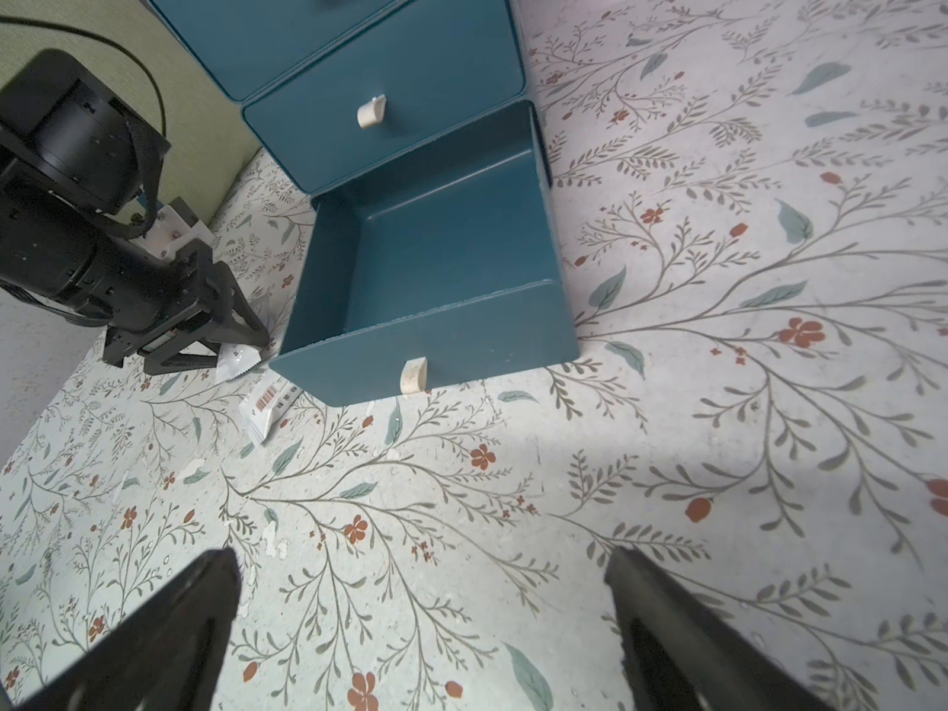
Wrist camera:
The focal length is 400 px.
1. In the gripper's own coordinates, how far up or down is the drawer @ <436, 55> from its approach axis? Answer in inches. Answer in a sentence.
That's 5.1 inches up, gripper frame.
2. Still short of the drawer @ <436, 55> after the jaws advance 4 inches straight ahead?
Yep
